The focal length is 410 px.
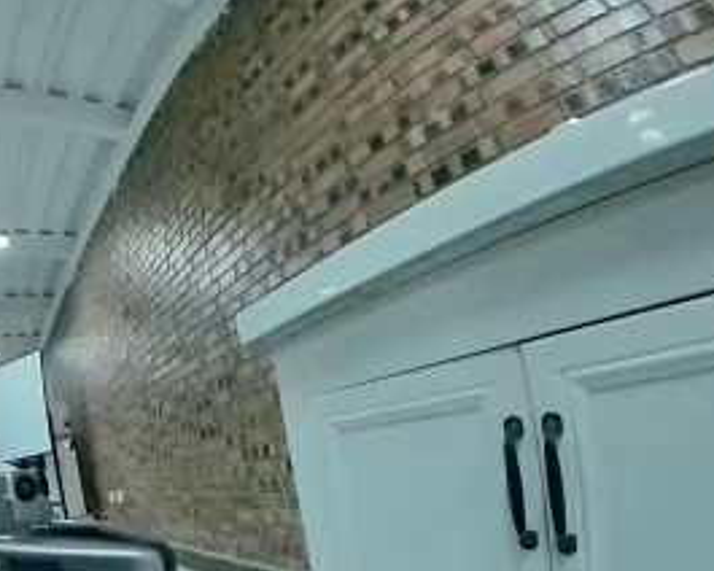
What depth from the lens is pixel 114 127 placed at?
2531mm

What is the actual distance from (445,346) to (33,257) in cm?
428.7

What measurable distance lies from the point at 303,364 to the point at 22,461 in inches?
153.30

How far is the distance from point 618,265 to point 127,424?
291.1 centimetres

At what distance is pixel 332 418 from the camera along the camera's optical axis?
0.497 meters

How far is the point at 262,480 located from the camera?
4.572 feet

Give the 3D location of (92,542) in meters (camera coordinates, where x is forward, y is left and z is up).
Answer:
(0.141, 0.126, -0.117)

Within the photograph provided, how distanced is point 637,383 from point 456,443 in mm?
173

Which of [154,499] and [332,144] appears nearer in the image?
[332,144]

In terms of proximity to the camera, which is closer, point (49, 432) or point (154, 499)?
point (154, 499)

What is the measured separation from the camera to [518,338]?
1.208 ft

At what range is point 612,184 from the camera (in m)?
0.322

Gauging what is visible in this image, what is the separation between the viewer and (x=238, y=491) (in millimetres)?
1505

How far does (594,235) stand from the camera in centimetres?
34.3

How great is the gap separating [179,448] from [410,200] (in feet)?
5.565

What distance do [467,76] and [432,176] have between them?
0.814ft

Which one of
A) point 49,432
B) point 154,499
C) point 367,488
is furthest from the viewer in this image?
point 49,432

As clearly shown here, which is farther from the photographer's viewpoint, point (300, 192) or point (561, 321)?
point (300, 192)

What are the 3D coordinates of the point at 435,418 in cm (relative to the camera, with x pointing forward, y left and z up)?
(40.3, -8.3, -13.2)

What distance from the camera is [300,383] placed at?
544 mm

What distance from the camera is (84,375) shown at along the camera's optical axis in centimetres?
311.6

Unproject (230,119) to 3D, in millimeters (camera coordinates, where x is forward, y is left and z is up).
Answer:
(1687, 499, 710)

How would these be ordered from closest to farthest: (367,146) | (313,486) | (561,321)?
(561,321) < (313,486) < (367,146)
